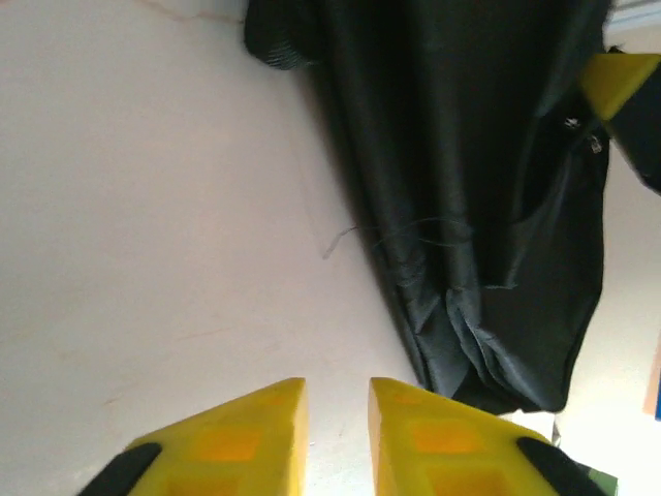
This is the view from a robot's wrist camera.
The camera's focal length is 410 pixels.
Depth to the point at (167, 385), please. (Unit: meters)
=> 0.147 m.
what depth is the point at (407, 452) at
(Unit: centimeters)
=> 6.2 cm.
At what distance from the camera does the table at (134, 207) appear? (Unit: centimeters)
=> 13.2 cm.
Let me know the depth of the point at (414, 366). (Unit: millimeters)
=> 283 mm.
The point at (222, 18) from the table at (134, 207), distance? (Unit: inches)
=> 3.0 in.
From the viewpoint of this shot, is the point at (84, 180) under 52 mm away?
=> No.
